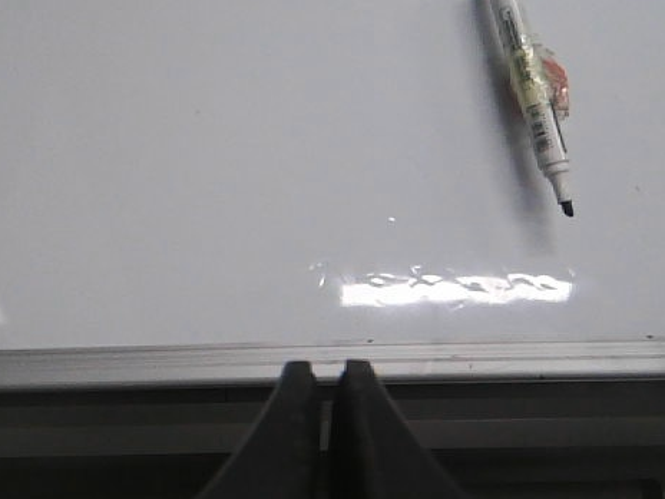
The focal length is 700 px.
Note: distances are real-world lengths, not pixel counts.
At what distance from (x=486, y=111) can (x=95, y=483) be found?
292mm

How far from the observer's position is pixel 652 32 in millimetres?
377

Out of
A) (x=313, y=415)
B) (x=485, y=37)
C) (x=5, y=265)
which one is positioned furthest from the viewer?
(x=485, y=37)

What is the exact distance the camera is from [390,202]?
1.171 ft

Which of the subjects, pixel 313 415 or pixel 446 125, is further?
pixel 446 125

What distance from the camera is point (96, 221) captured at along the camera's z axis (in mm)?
348

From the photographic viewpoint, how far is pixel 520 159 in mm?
363

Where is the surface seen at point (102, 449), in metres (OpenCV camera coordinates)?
(-0.119, 0.103, 0.374)

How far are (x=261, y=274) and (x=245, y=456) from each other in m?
0.266

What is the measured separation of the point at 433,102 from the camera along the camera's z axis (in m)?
0.365

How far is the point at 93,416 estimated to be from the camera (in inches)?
13.87

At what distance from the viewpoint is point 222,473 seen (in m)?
0.081

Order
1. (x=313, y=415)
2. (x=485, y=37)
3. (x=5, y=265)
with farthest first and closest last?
(x=485, y=37) > (x=5, y=265) > (x=313, y=415)

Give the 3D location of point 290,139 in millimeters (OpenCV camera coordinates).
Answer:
(-22, -56, 359)

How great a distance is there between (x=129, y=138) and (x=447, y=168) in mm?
162

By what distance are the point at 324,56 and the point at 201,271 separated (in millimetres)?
129

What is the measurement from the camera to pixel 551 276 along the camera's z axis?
1.169 feet

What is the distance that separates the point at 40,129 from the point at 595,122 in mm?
284

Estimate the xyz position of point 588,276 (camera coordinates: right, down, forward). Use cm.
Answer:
(12.8, 1.3, 35.7)

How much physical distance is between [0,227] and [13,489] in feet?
0.494

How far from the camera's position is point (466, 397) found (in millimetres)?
351

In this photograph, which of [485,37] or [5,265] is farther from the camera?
[485,37]
